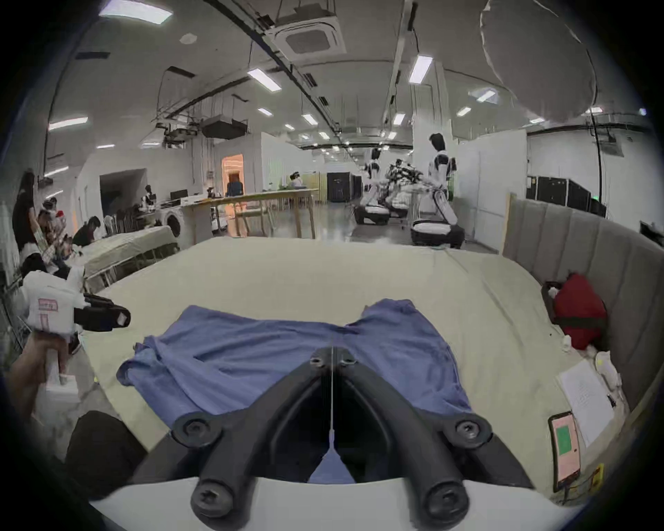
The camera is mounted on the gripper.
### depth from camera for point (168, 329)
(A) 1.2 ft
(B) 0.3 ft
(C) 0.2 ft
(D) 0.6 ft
A

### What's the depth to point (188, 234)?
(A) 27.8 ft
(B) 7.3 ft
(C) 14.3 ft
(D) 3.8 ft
B

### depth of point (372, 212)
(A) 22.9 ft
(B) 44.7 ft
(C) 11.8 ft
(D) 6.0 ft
C

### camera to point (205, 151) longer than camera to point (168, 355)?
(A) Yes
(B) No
A

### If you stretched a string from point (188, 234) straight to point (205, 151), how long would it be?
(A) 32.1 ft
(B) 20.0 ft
B

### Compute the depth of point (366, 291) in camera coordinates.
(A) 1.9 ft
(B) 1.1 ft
A

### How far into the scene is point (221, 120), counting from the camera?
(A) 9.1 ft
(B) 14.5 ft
B

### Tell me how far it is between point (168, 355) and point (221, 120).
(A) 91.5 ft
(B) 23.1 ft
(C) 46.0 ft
B

